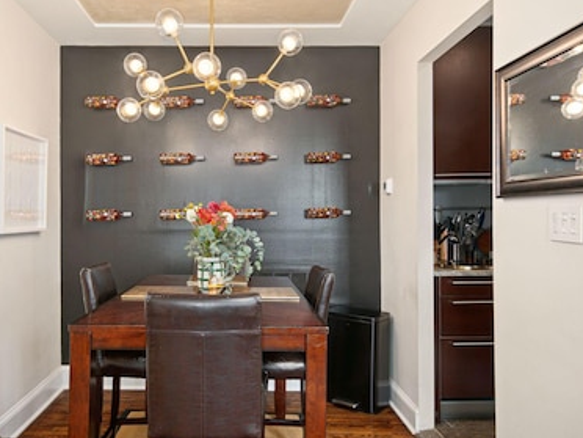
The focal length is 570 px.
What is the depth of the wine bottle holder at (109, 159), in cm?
432.4
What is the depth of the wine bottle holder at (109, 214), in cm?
431.2
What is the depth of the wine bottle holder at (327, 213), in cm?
428.9
